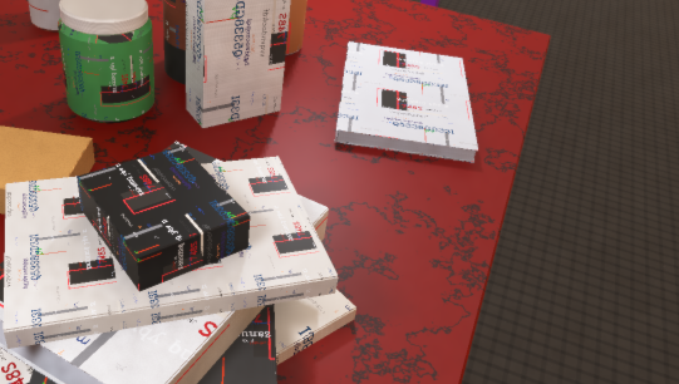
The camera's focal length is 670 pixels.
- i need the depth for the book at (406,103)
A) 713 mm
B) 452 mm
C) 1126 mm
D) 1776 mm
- A) 713 mm
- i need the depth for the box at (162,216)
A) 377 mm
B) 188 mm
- A) 377 mm
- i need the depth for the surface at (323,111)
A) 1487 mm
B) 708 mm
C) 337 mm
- B) 708 mm
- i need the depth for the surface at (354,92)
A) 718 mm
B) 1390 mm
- A) 718 mm
